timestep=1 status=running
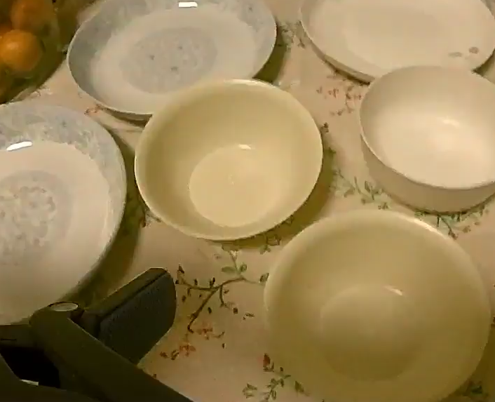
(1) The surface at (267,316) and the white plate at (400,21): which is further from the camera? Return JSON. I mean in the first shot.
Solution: {"value": "white plate at (400,21)"}
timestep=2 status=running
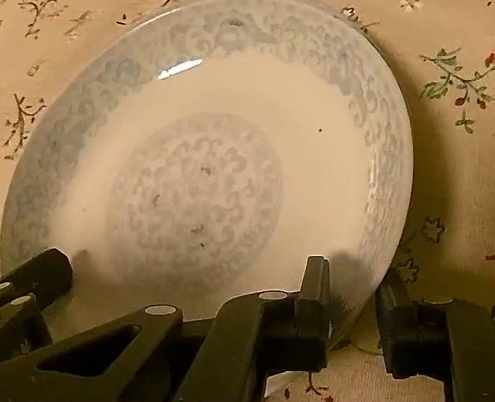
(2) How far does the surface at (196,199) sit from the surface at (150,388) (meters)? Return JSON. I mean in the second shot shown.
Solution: {"value_m": 0.124}
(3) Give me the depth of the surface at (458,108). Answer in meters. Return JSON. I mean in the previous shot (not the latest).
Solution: {"value_m": 0.342}
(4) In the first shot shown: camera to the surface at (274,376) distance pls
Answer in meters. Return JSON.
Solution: {"value_m": 0.273}
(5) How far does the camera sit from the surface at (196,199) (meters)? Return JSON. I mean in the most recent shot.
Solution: {"value_m": 0.196}
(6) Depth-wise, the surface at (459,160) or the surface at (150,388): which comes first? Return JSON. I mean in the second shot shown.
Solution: {"value": "surface at (150,388)"}
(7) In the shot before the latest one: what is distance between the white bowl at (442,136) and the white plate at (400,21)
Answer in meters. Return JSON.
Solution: {"value_m": 0.143}
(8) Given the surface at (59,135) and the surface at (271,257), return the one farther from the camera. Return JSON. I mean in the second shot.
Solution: {"value": "surface at (59,135)"}
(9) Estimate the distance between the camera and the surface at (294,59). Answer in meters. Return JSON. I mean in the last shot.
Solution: {"value_m": 0.190}
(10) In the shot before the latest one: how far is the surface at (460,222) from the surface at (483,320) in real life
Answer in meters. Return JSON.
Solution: {"value_m": 0.091}
